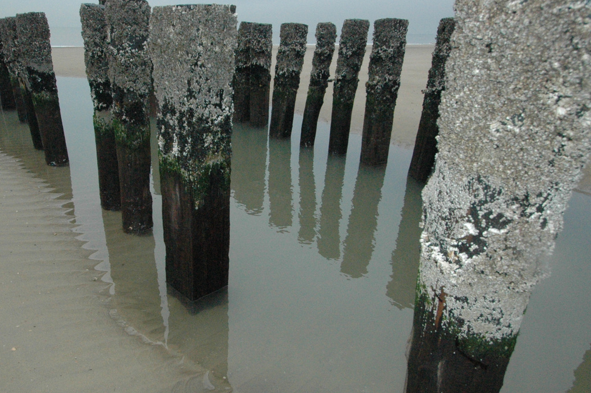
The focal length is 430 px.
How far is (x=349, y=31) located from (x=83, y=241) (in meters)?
5.66

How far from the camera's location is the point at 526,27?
4.91 ft

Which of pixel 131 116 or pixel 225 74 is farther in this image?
pixel 131 116

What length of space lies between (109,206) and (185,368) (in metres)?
2.97

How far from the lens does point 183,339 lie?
10.9ft

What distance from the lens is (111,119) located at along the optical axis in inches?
194

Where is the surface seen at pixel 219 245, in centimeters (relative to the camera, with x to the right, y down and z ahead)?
(-66, 42, 364)

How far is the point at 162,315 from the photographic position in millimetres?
3570

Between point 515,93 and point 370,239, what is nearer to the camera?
point 515,93

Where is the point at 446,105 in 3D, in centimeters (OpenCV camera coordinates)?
(58, -36, 181)

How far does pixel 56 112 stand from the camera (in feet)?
21.0

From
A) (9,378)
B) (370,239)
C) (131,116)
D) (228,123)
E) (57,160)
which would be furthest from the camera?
(57,160)

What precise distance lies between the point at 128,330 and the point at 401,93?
14729 millimetres

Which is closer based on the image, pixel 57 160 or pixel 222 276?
pixel 222 276

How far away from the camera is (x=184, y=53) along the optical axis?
3075 millimetres

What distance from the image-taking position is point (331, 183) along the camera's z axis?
24.1 ft

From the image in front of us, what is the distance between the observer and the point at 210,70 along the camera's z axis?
10.3ft

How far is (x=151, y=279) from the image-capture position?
402cm

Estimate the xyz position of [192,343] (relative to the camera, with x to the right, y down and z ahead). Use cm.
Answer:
(-81, 115, 329)

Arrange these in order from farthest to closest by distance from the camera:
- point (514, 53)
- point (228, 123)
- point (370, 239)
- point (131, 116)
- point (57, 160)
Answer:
point (57, 160) > point (370, 239) > point (131, 116) > point (228, 123) > point (514, 53)

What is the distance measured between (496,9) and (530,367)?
3050mm

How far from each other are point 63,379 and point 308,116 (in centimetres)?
734

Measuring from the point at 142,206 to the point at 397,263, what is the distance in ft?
9.58
